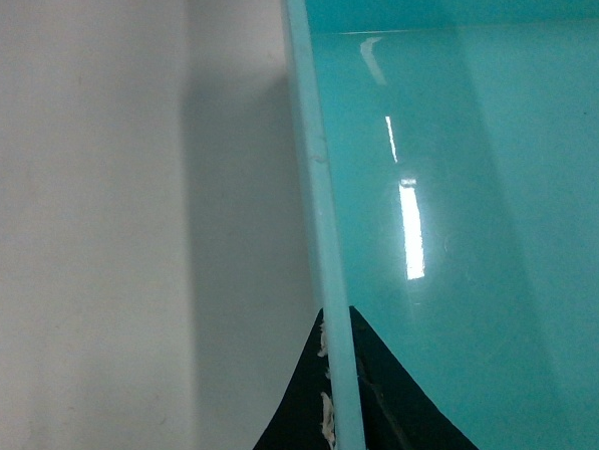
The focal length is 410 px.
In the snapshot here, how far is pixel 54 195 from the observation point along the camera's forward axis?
6.72 inches

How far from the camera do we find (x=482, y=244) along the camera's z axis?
0.166 m

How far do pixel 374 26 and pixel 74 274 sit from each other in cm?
16.8

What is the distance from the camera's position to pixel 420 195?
169mm

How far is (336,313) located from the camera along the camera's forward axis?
0.245ft

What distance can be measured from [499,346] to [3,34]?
258 mm

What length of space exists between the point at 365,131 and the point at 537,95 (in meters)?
0.086

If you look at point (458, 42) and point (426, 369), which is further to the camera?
point (458, 42)

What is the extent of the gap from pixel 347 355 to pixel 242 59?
16.8 centimetres

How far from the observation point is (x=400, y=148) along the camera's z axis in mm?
174

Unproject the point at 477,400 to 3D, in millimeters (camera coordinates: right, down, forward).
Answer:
(66, 66, 150)

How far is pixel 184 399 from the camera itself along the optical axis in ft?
0.493

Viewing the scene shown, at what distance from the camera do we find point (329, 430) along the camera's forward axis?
62 mm

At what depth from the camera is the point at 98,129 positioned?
7.17 inches

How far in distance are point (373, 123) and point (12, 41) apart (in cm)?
17.3

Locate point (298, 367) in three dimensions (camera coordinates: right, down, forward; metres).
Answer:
(0.000, 0.026, 0.073)

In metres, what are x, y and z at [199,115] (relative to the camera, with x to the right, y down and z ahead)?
(-0.046, -0.051, 0.188)

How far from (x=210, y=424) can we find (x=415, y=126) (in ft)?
0.481

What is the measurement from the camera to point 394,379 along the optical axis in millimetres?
71

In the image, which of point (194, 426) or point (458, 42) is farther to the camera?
point (458, 42)
